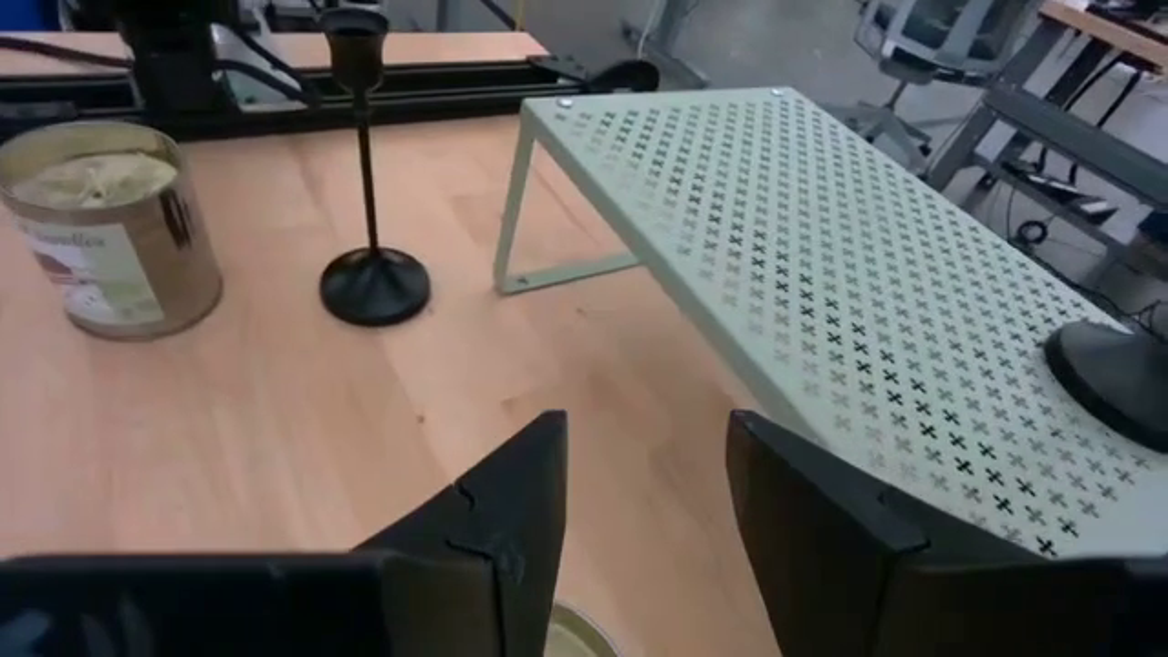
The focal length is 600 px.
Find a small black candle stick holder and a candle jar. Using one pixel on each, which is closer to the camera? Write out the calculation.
Small black candle stick holder: at (375, 281), depth ≈ 36.6 cm
Candle jar: at (95, 181), depth ≈ 28.9 cm
Depths: 28.9 < 36.6
Closer: candle jar
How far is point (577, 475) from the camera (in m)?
0.320
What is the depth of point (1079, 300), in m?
0.293
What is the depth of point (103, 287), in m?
0.289
